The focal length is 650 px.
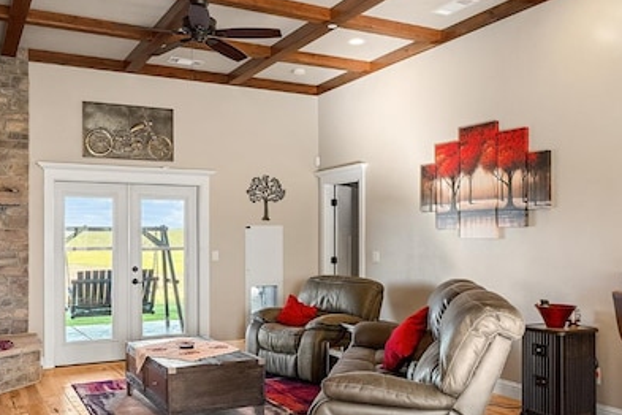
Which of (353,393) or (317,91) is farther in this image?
(317,91)

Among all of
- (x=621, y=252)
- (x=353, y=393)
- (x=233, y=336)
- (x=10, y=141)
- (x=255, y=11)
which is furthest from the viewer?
(x=233, y=336)

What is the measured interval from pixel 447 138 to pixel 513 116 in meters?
0.83

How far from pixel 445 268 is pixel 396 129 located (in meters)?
1.59

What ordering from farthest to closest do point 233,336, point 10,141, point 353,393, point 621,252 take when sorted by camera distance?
1. point 233,336
2. point 10,141
3. point 621,252
4. point 353,393

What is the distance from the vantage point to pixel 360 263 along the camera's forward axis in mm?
7367

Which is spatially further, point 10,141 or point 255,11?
point 10,141

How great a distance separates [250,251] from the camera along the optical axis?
777cm

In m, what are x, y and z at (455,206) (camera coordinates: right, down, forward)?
(1.30, 0.00, 5.85)

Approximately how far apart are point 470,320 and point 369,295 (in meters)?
3.03

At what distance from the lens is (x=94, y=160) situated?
6.96 metres

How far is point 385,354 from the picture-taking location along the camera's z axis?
13.9 ft

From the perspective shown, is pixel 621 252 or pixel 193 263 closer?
pixel 621 252

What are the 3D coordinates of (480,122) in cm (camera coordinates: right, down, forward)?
(147, -73, 561)

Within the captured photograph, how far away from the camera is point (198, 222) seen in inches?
296

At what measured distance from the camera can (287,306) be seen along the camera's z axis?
642cm

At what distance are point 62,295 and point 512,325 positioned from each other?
509 cm

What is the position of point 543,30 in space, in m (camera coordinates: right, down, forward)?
(1.80, -1.36, 5.03)

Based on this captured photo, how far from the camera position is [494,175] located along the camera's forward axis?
5.39m

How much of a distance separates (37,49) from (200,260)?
9.25ft

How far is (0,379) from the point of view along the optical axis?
18.1ft

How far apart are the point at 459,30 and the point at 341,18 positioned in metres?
1.14

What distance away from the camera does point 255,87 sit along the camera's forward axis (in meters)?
7.86
